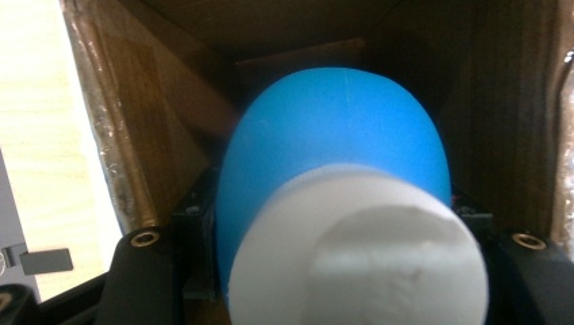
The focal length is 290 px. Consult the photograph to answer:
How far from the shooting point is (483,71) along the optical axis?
0.085 metres

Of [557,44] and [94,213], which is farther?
[94,213]

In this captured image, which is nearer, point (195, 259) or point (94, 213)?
point (195, 259)

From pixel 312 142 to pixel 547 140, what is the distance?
56 mm

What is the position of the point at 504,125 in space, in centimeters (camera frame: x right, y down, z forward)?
(6.1, -1.0, 8.1)

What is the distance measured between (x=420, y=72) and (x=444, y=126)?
27 millimetres

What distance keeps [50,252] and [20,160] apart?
3.41 inches

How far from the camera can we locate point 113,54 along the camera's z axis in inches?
2.60

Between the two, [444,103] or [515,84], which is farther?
[444,103]

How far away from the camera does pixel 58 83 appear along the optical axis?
0.784ft

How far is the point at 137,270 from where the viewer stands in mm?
68

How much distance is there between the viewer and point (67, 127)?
0.803ft

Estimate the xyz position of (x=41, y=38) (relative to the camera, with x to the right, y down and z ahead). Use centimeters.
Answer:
(-19.7, -10.0, 23.4)

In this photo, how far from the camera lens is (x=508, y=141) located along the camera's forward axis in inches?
3.18

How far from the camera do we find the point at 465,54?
0.093 metres

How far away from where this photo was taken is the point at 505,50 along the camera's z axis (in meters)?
0.076

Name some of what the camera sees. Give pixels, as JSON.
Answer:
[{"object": "blue bottle", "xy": [339, 163]}, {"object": "white cap", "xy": [359, 247]}]

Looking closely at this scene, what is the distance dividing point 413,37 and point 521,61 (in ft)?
0.179
